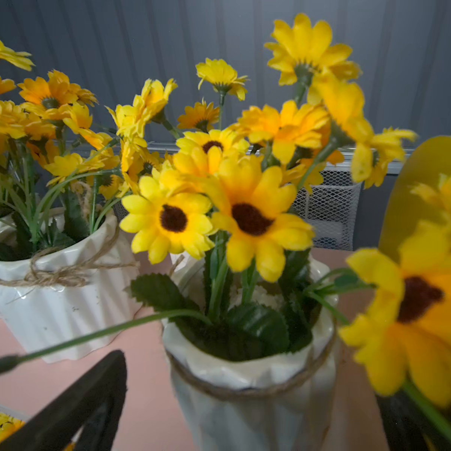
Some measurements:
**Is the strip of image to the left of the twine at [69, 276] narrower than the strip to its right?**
Yes.

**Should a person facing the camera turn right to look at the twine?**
Yes.

